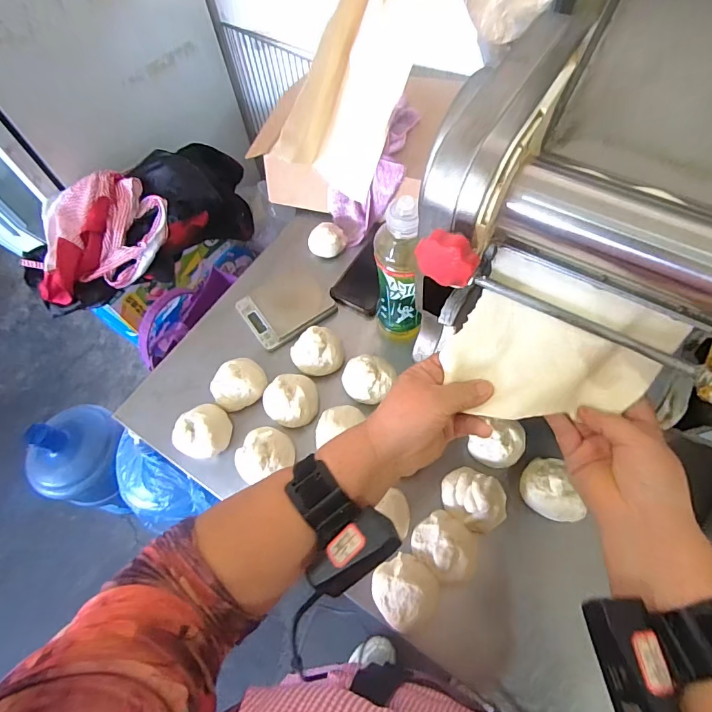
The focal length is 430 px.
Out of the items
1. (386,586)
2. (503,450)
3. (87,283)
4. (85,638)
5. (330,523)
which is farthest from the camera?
(87,283)

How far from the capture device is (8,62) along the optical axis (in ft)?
2.38

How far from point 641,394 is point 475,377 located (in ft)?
0.44

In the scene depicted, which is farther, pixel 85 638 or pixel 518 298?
pixel 518 298

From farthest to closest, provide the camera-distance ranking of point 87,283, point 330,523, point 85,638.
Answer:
point 87,283
point 330,523
point 85,638

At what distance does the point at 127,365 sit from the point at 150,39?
1.07 metres

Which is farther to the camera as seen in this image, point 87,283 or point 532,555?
point 87,283

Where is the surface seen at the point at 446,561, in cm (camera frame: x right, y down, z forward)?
(9.7, 22.0, 46.2)

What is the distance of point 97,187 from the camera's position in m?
0.88

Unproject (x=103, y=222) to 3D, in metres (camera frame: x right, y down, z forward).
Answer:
(-0.498, -0.263, 0.852)

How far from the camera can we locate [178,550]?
30.8 centimetres

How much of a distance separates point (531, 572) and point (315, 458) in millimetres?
337

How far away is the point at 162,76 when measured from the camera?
972mm

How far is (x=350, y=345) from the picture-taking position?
0.65 m

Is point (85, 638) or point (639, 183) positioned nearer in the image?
point (85, 638)

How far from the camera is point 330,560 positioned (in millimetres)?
313

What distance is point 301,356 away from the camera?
23.87 inches

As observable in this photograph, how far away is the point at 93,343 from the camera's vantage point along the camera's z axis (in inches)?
67.12

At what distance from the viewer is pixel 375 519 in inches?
12.58

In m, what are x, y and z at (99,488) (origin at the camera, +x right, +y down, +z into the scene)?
(-0.663, 0.341, 1.115)

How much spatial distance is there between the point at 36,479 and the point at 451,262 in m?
1.18

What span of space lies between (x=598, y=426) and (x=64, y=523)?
5.100ft

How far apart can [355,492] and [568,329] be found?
217mm
